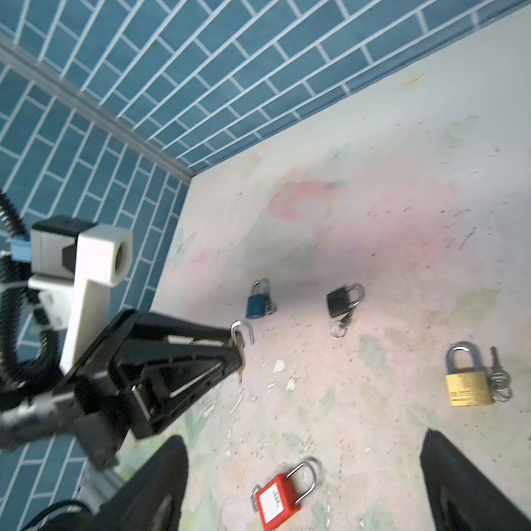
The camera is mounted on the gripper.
In this photo, which edge of the blue padlock located at 256,303 faces toward the black padlock located at 342,301: right or left? right
Would a robot that believes the blue padlock located at 256,303 is further left than the black padlock located at 342,301 in this view be mistaken? no
